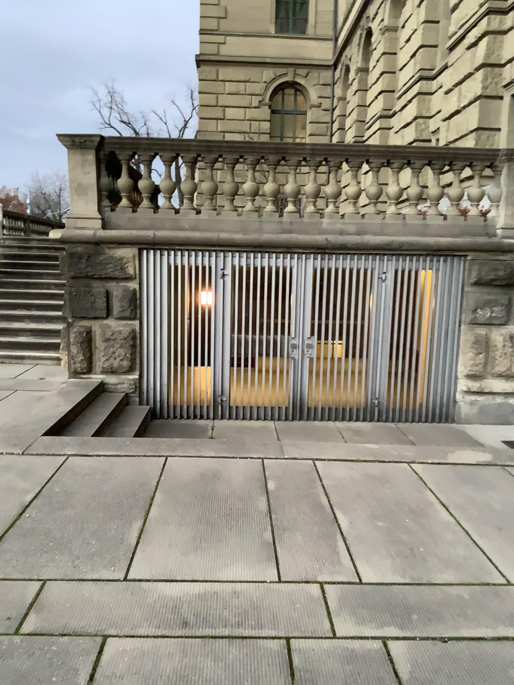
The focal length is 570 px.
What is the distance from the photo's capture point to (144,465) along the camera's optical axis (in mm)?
4188

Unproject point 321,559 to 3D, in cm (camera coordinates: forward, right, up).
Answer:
(295, 34, -116)

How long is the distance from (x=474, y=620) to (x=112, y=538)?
184cm

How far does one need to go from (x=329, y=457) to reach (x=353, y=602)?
1.92 metres

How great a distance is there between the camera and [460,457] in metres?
4.52

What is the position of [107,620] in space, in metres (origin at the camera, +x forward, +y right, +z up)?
(2.41, -0.63, -1.21)

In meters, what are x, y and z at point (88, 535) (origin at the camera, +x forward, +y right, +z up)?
(3.10, -0.91, -1.09)

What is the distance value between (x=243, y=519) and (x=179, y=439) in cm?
164

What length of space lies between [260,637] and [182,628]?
1.07 ft

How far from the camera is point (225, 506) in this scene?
3.56m

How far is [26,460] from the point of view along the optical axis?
13.7ft

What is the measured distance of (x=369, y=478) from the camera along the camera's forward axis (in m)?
4.06

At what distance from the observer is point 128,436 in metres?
4.85

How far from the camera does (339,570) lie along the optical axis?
2857 millimetres

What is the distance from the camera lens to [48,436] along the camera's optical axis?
15.4 ft

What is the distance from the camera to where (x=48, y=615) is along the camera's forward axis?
2.42 m
